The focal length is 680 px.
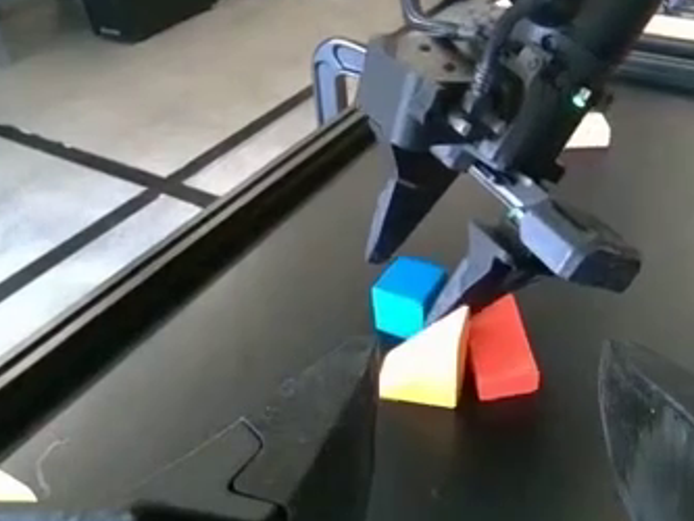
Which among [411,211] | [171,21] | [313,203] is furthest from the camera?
[171,21]

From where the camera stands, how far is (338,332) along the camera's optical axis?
1.200ft

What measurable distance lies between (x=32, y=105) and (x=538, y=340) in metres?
2.84

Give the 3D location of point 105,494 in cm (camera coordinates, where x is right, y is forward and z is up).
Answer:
(-10.2, 30.4, -10.0)

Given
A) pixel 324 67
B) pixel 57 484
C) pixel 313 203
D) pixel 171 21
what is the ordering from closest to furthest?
pixel 57 484
pixel 313 203
pixel 324 67
pixel 171 21

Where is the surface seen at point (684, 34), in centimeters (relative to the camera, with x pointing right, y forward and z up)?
(32.8, 61.7, 22.1)

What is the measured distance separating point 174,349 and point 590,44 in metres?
0.26

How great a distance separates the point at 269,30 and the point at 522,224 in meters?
3.15

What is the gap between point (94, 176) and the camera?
2287mm

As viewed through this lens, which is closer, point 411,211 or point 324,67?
point 411,211

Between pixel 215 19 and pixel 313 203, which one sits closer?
pixel 313 203

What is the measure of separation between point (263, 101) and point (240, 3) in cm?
120.3

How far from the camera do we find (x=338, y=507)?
3.01 inches

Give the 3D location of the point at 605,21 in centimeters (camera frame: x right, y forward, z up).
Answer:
(10.5, 26.1, 9.7)

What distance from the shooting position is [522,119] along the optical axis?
0.28 m

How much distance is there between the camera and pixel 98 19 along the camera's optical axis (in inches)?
129.46

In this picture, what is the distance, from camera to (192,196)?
211.7 cm

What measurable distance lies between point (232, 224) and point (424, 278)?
15.2 cm

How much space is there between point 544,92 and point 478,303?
0.10 metres

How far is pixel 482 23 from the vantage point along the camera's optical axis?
28.5 cm

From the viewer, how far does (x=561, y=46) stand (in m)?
0.27

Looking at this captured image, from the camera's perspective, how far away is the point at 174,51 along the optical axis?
312.2 centimetres

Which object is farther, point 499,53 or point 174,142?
point 174,142
